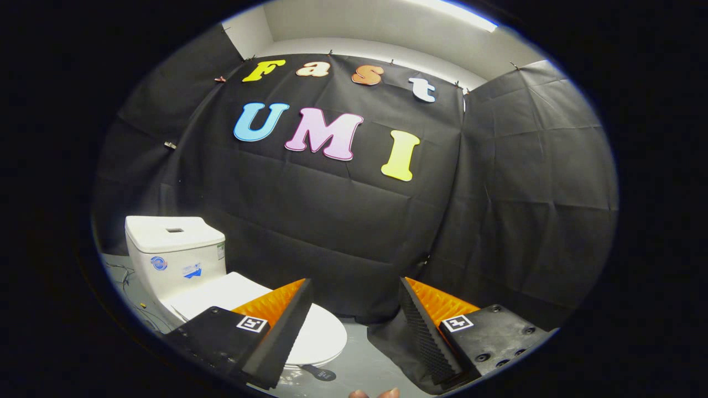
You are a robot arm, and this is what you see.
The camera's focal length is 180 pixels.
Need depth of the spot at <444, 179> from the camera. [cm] 89.8 centimetres.
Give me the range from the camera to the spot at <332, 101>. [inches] 33.8 inches.
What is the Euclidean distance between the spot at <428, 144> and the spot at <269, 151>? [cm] 85.6 centimetres.
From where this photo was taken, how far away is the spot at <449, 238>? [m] 0.827 metres.
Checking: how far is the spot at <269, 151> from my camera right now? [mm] 811 millimetres.
